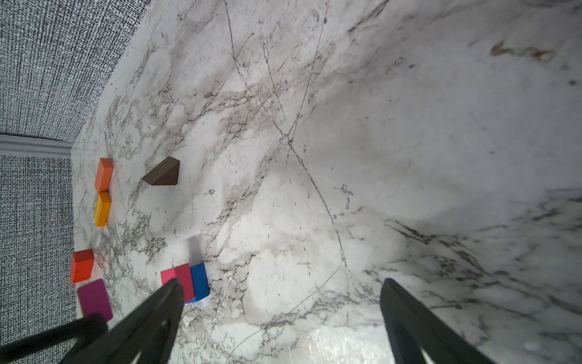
So how far away from us is the surface at x=179, y=207 in this picture? Use cm. Roughly is fine. Return JSON.
=> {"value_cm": 24}
distance camera the surface at x=266, y=220
Use cm. Roughly is fine. Return JSON.
=> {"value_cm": 16}
Work out how far the surface at x=470, y=340 is from the camera's viewpoint. Use cm. Roughly is fine. Return JSON.
=> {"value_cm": 9}
Say the depth of the surface at x=59, y=172. Use cm. Roughly is fine. Return JSON.
=> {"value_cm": 64}
